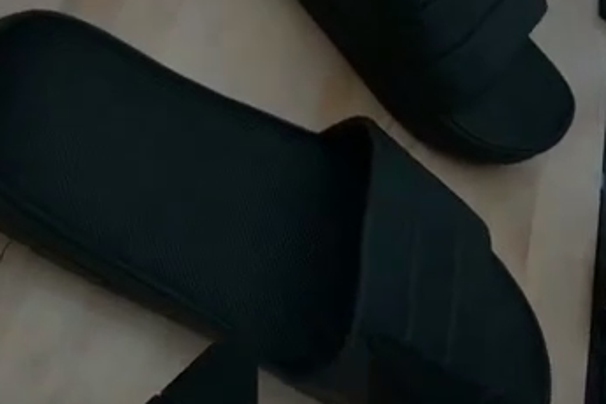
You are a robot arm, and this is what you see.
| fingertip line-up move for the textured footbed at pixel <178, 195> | 39 mm to the left / 5 mm up. |
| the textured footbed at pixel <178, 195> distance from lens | 208 mm. |
